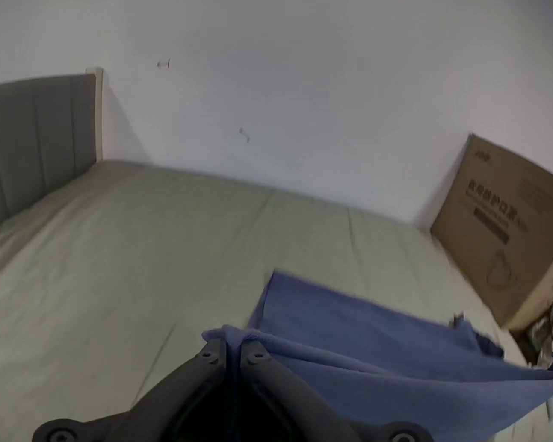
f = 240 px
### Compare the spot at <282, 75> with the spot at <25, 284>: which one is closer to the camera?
spot at <25, 284>

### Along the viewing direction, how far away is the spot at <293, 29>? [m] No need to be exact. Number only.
0.66

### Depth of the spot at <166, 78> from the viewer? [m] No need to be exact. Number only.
0.72

